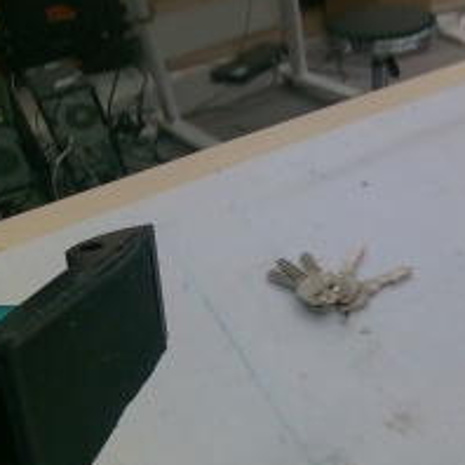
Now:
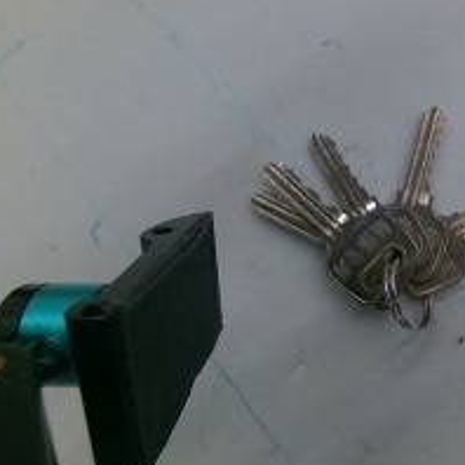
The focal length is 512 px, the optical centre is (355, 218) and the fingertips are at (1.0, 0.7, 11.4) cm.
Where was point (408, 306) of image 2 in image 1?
[336, 315]
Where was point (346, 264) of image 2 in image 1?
[306, 292]
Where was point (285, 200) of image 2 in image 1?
[284, 272]
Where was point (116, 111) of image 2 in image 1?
[212, 244]
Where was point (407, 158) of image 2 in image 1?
[344, 260]
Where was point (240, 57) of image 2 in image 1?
[276, 227]
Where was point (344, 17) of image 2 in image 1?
[326, 217]
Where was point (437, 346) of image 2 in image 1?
[350, 334]
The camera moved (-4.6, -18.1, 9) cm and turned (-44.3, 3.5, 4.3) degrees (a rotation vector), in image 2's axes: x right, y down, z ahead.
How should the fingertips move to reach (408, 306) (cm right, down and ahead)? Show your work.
Same point in image 1: (336, 315)
Lens distortion: small
Corrected for the turn = (336, 315) rotated by (44.3, -3.5, -4.3) degrees = (288, -119)
Shift in y = -119 - 306 = -425 px
Pixels from centre = -119 - 218 = -337 px
Depth = (focal length * move down - pixels from centre * move ahead) / shift = (512 * (-18.1) - (-337) * 9) / (-425) = (-9267.2 - (-3033)) / (-425) = -6234.2 / (-425) = 14.7 cm
Right of the camera = (x - centre x) * depth / focal length = (408 - 355) * 14.7 / 512 = 1.5 cm
Down from the camera = (y - centre y) * depth / focal length = (306 - 218) * 14.7 / 512 = 2.5 cm
Offset = (right, down, depth) - fingertips = (1.5, 2.5, 14.7) - (1.0, 0.7, 11.4) = (0.5, 1.8, 3.3) cm
Is that point where the fingertips would close? no
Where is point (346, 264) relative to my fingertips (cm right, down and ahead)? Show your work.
Same point in image 1: (306, 292)
Lens distortion: small
Corrected for the turn = (306, 292) rotated by (44.3, -3.5, -4.3) degrees = (247, -150)
Shift in y = -150 - 264 = -414 px
Pixels from centre = -150 - 218 = -368 px
Depth = (focal length * move down - pixels from centre * move ahead) / shift = (512 * (-18.1) - (-368) * 9) / (-414) = (-9267.2 - (-3312)) / (-414) = -5955.2 / (-414) = 14.4 cm
Right of the camera = (x - centre x) * depth / focal length = (346 - 355) * 14.4 / 512 = -0.3 cm
Down from the camera = (y - centre y) * depth / focal length = (264 - 218) * 14.4 / 512 = 1.3 cm
Offset = (right, down, depth) - fingertips = (-0.3, 1.3, 14.4) - (1.0, 0.7, 11.4) = (-1.3, 0.6, 3.0) cm
Is that point where the fingertips would close? no
